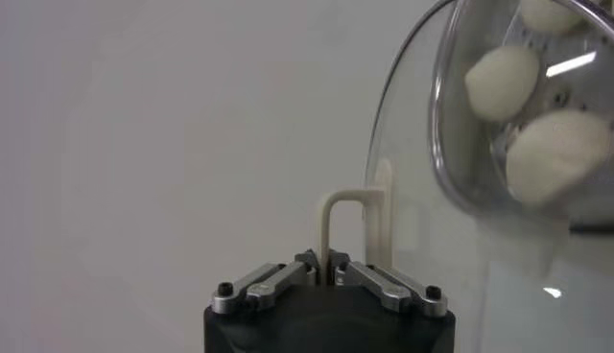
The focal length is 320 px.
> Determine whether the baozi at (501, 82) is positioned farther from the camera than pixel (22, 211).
No
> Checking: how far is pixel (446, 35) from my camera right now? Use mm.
~348 mm
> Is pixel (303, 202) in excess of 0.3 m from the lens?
Yes
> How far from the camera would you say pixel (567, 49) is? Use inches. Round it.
~11 in
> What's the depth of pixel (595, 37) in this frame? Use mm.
~252 mm
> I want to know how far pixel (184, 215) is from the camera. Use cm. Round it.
~54 cm
